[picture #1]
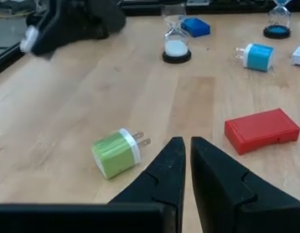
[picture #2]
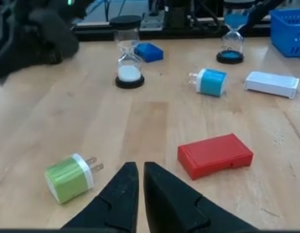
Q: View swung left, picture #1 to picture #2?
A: No
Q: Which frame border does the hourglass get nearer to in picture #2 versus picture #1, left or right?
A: Left
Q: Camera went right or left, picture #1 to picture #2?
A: Right
